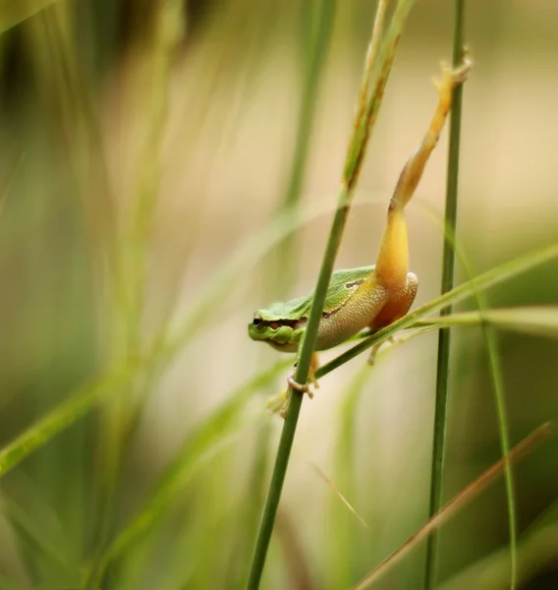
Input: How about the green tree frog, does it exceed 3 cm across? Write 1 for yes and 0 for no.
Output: 0
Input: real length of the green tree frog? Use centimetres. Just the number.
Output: 7.0
